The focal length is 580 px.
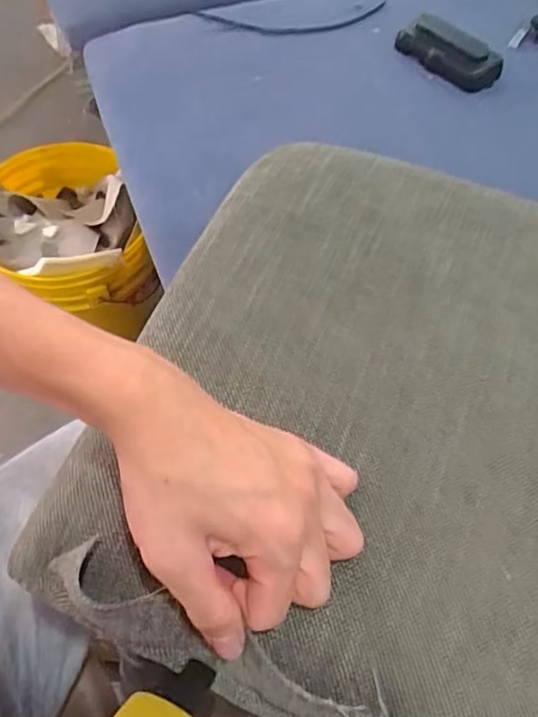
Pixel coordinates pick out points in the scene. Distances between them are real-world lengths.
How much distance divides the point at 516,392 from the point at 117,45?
20.29 inches

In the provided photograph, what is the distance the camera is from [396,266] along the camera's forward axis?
0.39m

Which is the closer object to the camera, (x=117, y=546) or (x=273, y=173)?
(x=117, y=546)

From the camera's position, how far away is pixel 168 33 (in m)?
0.60

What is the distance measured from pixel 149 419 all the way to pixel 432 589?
16.9 cm

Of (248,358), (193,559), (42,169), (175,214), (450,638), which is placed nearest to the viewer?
(193,559)

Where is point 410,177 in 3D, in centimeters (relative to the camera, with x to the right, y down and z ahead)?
(10.7, -13.7, 44.2)

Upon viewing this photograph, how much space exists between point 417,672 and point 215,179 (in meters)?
0.41

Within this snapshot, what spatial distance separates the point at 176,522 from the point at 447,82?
0.54 metres

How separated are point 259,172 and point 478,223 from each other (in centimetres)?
16.3

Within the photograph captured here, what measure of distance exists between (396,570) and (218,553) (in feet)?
0.32

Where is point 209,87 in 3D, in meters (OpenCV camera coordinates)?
(-0.057, -0.260, 0.560)

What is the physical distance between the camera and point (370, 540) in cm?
31.1

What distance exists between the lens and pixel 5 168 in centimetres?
106.0

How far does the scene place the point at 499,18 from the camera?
734 millimetres

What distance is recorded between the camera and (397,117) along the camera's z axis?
23.20 inches

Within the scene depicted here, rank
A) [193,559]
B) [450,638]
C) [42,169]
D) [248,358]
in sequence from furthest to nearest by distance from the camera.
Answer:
[42,169]
[248,358]
[450,638]
[193,559]

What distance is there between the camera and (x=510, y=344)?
0.37 meters

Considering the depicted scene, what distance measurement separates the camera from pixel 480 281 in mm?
388

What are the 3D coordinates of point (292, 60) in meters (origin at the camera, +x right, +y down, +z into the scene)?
(0.024, -0.310, 0.608)

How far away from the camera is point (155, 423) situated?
10.36 inches

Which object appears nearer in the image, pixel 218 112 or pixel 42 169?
pixel 218 112

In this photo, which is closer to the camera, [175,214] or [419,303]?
[419,303]
